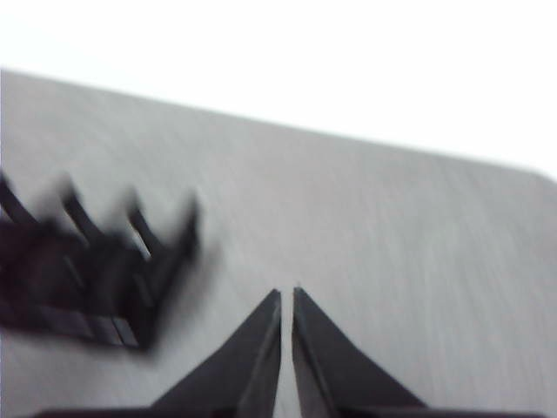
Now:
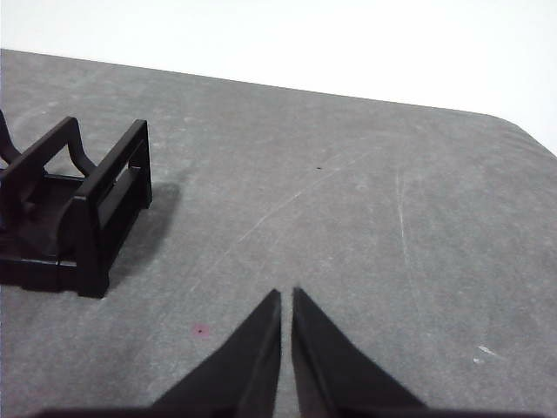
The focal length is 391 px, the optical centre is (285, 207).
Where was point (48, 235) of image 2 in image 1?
[111, 294]
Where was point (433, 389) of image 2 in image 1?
out of view
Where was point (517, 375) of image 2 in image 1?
out of view
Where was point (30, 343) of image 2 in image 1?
[92, 395]
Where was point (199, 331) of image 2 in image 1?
hidden
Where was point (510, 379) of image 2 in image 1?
out of view
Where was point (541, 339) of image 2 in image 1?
out of view
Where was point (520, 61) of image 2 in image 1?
out of view
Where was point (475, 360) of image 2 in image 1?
out of view
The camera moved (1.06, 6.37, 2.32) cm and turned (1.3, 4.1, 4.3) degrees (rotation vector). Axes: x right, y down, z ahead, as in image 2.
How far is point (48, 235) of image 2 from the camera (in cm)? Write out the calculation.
Match in image 1: (111, 294)
Lens distortion: small
Without the rotation = (111, 294) rotated by (-1.3, -4.1, -4.3) degrees = (83, 321)
Disparity in y = 321 - 235 = 86 px
Pixels from centre = 321 - 207 = 114 px
Depth = (focal length * move down - pixels from centre * move ahead) / disparity = (391 * 6.37 - 114 * 2.32) / 86 = (2490.67 - 264.48) / 86 = 2226.19 / 86 = 25.9 cm
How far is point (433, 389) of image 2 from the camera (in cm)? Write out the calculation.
Match in image 1: out of view, so can't triangulate
Depth by eye ≈ 24.0 cm
